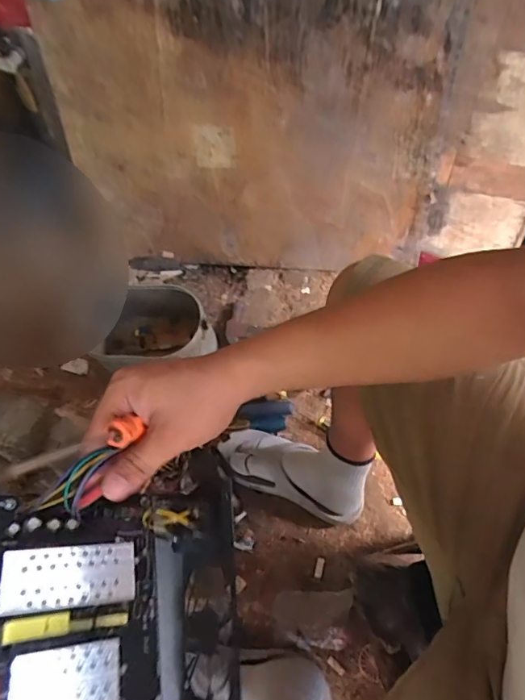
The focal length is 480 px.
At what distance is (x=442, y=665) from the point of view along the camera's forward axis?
389 mm

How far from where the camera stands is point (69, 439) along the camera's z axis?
1.915 feet

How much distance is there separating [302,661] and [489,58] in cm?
99.0

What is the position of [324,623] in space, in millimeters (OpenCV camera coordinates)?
(100, 442, 770)

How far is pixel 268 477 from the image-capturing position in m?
0.836

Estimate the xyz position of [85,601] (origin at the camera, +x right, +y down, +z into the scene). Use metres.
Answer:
(-0.105, 0.149, 0.286)

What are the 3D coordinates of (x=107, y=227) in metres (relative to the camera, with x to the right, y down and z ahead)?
(-0.348, -0.277, 1.089)

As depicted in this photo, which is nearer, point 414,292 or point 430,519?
point 414,292

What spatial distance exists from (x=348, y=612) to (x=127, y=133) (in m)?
0.960

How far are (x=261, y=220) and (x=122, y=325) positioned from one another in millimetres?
368

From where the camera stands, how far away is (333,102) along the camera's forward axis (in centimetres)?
85.6

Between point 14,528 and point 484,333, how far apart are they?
33.3cm

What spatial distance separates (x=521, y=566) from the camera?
0.340 meters

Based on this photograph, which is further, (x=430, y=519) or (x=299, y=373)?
(x=430, y=519)

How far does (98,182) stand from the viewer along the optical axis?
3.354 feet

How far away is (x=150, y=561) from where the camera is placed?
351 mm

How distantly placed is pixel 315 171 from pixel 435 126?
0.740 feet

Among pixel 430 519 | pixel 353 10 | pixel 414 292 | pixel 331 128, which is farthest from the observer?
pixel 331 128

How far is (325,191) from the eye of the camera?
3.138 feet

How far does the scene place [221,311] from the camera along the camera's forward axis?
1.028 metres

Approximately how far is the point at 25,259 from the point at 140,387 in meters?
0.965

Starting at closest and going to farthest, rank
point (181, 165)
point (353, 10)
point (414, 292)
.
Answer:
point (414, 292) < point (353, 10) < point (181, 165)

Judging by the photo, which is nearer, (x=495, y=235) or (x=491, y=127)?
(x=491, y=127)
